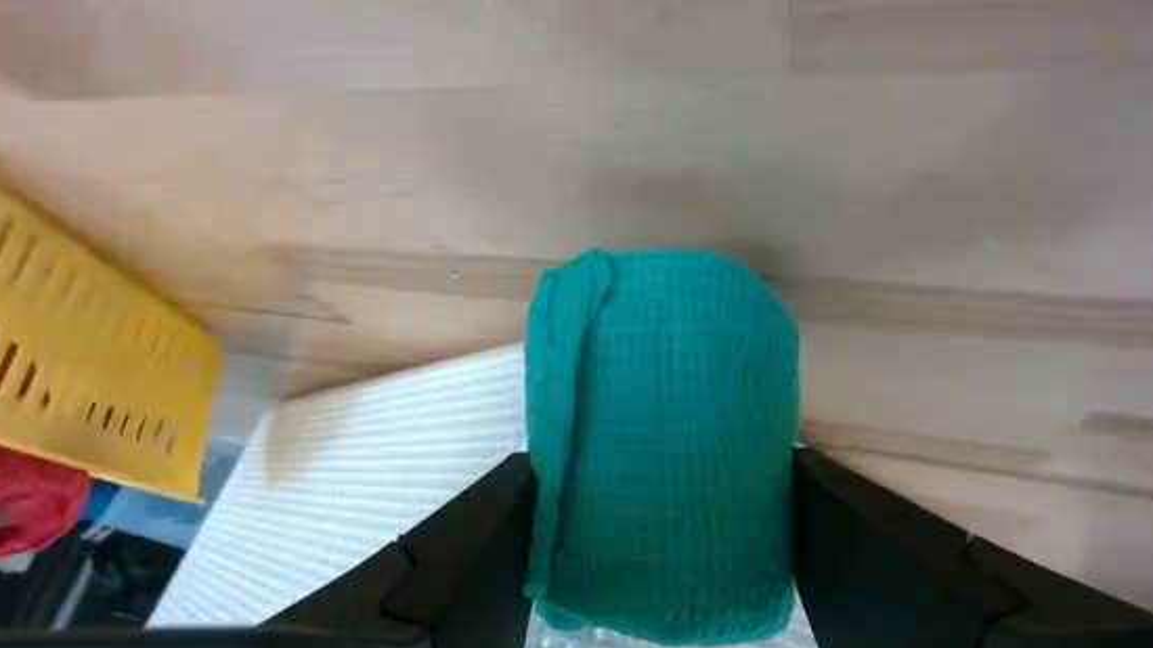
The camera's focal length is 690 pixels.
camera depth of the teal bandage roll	4 in.
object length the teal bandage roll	2 in.
